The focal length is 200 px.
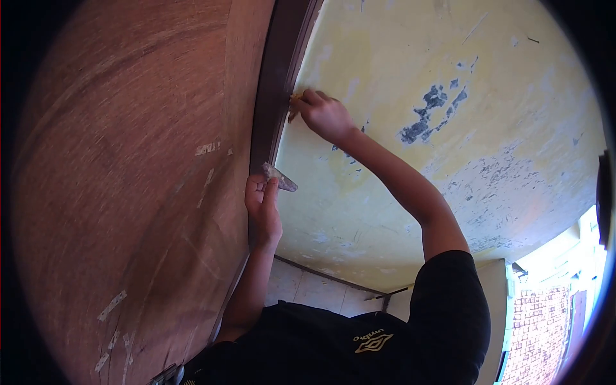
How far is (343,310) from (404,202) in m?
1.351

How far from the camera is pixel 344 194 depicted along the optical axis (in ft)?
2.163

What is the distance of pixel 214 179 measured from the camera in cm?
39.0

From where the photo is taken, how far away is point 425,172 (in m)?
0.478

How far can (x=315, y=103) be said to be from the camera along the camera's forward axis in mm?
351

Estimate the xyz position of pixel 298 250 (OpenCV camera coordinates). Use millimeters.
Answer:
(-78, 314, 1202)

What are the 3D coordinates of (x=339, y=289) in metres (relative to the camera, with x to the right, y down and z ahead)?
(0.230, 0.739, 1.510)

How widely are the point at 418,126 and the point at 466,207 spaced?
361 mm

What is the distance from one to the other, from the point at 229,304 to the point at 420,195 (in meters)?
0.471

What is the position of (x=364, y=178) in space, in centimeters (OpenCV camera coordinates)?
(15.9, -6.4, 58.2)

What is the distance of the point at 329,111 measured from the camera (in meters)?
0.351

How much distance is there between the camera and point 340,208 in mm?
731

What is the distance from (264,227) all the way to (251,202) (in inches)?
2.15

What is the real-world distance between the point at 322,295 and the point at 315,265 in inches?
12.46

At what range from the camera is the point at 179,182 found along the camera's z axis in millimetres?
259

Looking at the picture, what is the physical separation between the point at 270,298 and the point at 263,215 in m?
1.182

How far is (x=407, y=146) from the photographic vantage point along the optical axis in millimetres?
443

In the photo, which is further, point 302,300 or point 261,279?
point 302,300

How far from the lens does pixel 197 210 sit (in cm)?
36.2
